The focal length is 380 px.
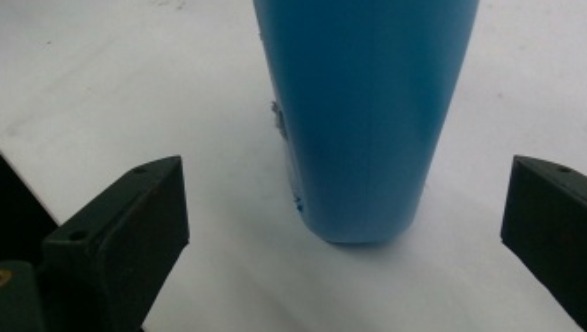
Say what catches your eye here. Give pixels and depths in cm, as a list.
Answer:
- bottle (369,74): 7.0 cm

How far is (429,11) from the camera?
6.3 cm

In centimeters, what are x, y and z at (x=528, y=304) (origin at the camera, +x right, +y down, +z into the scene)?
(7.7, 4.5, 12.2)

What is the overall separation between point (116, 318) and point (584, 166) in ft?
0.544

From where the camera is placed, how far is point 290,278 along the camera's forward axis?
0.137 meters

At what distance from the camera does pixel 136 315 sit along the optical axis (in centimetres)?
7.3

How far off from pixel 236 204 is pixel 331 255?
1.71 inches

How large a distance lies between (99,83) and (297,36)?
0.174 m

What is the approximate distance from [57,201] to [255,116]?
0.093m

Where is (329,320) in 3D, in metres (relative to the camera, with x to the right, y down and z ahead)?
(0.012, 0.051, 0.128)

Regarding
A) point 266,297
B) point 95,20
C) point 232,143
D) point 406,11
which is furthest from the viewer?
point 95,20

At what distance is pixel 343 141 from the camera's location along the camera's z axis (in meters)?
0.084

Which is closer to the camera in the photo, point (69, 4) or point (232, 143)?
point (232, 143)

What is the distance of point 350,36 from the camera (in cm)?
6.5

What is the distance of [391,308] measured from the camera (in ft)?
0.419

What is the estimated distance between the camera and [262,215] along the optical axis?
0.152 m

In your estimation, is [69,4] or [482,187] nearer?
[482,187]

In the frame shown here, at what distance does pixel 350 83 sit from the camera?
7.2cm
